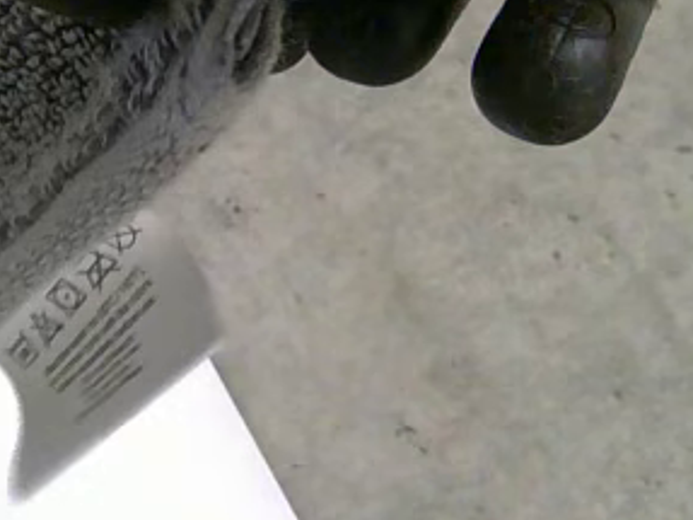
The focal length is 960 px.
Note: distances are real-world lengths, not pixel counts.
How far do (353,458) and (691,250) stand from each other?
274 millimetres

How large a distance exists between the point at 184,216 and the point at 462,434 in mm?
258

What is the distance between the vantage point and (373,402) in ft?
2.319

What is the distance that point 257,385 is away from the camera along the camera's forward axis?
72.9cm

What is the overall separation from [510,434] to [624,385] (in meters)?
0.083

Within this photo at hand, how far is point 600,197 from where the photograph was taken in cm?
65.1

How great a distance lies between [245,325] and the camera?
726 mm

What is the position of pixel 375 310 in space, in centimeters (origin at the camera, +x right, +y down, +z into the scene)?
(1.9, 3.5, 69.9)

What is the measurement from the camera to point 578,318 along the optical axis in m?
0.663

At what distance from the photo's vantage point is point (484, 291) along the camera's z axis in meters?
0.677

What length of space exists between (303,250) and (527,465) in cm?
21.4

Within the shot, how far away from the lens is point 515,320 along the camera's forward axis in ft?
2.211

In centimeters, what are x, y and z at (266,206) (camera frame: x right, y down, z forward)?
(-6.0, -4.0, 71.3)

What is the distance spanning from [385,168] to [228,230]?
5.12 inches

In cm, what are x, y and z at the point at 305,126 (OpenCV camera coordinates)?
(-3.1, -9.8, 69.8)

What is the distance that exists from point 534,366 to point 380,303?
11.3 cm

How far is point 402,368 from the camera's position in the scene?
0.699 metres

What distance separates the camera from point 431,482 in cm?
70.2
